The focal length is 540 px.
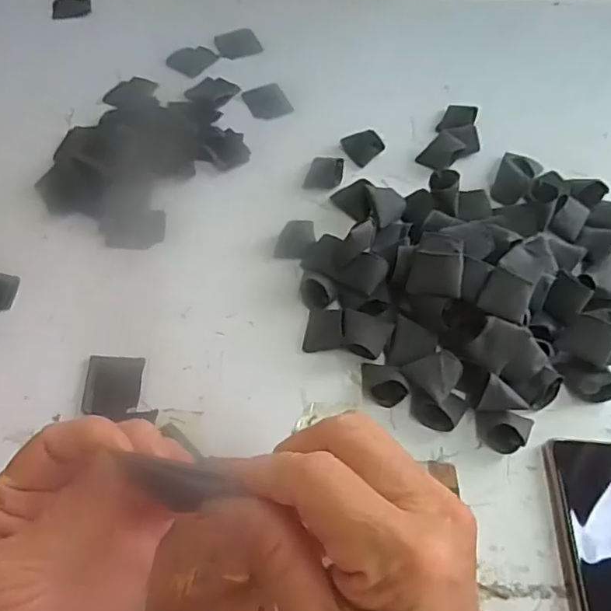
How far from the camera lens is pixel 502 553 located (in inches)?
15.59

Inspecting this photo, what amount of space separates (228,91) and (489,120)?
0.31 m

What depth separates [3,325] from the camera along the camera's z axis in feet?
1.55

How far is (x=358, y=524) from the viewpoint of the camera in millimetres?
144

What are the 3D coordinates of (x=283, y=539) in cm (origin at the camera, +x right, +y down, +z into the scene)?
(-0.7, 7.3, 16.3)

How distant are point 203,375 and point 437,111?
0.44 m

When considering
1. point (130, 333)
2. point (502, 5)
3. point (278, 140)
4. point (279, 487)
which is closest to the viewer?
point (279, 487)

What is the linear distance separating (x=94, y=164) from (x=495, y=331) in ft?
1.40

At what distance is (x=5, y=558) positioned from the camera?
0.16 metres

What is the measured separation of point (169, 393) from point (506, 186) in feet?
1.36

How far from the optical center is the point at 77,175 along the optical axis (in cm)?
56.0

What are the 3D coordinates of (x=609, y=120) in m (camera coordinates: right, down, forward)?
(0.363, -0.220, 0.703)

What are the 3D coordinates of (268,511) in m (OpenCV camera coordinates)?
(-0.012, 0.066, 0.165)

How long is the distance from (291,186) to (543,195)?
25.0cm

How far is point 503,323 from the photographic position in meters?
0.44

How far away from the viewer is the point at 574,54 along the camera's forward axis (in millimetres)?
783

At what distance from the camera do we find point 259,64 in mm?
707

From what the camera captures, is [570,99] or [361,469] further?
[570,99]

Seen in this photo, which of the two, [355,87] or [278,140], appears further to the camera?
[355,87]

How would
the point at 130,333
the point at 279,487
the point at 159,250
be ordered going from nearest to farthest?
the point at 279,487 < the point at 130,333 < the point at 159,250

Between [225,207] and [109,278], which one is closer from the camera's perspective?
[109,278]

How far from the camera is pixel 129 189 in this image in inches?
21.96

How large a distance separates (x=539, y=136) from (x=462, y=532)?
0.62 metres
